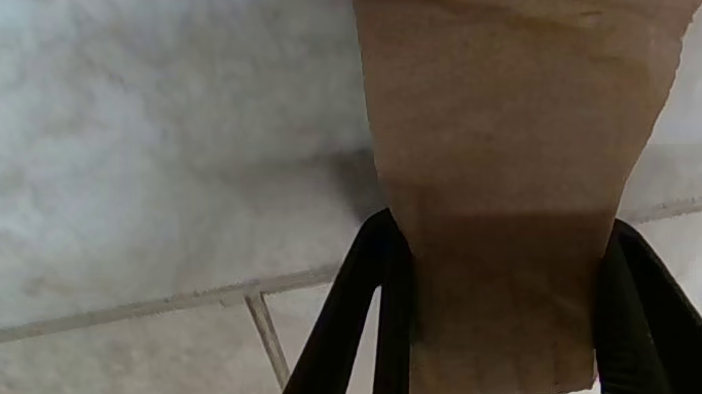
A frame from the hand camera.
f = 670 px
> How far apart are the spot at pixel (189, 115) and the spot at pixel (56, 82) in real space, point to point?
[a] 11 millimeters [b] 88 millimeters [c] 45 millimeters [d] 22 millimeters
[d] 22 millimeters
> Compute the norm of the vector from the spot at pixel (275, 113) to the spot at pixel (169, 63).
[a] 20 millimeters [b] 34 millimeters
[a] 20 millimeters
> How far from the spot at pixel (29, 179) is the spot at pixel (17, 63)?
[a] 74 millimeters [b] 41 millimeters [c] 22 millimeters
[c] 22 millimeters
> From the camera, how far is the spot at pixel (169, 63)?
[a] 851 millimeters [b] 128 millimeters [c] 453 millimeters [d] 241 millimeters
[b] 128 millimeters
> What's the camera depth reading for the spot at pixel (189, 115)?
[a] 133 millimeters [b] 81 millimeters
[a] 133 millimeters
